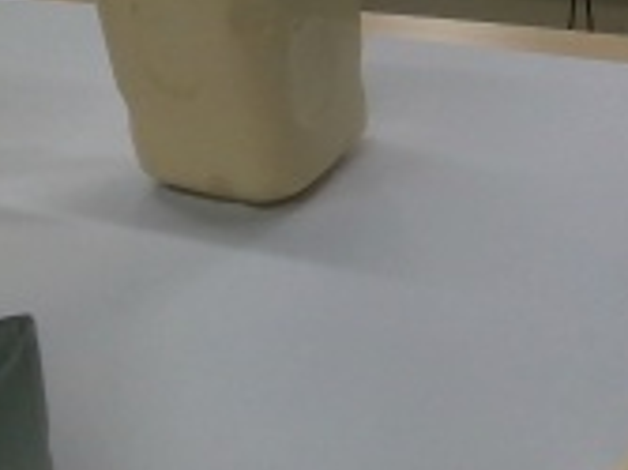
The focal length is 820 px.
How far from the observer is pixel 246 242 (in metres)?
0.31

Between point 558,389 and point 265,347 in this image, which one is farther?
point 265,347

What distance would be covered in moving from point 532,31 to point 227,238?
312 mm

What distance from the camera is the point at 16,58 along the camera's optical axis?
0.53 m

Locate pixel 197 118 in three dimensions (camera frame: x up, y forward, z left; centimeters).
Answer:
(4.3, 31.3, 4.3)

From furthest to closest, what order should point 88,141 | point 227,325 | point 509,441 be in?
point 88,141 → point 227,325 → point 509,441

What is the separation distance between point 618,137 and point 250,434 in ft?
0.71

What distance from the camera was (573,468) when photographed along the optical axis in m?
0.20

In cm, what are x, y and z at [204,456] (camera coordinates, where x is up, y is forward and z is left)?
(-5.9, 21.8, 2.9)

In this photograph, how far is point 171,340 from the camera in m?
0.26

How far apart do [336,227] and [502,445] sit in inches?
4.96

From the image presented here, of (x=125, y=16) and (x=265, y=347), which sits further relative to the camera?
(x=125, y=16)

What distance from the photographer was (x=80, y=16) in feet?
1.95

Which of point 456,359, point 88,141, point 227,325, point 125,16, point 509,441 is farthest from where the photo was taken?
point 88,141

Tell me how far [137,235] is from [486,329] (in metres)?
0.15

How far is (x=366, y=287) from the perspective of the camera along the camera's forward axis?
0.28m

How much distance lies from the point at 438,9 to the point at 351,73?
1381mm

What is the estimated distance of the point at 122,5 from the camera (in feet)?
0.99

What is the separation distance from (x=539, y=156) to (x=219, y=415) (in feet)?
0.61

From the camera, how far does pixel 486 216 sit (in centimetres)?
30.5

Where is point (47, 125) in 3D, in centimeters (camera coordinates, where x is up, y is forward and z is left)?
(5.5, 42.7, 13.4)

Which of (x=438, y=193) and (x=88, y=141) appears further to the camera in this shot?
(x=88, y=141)

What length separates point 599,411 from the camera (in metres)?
0.21
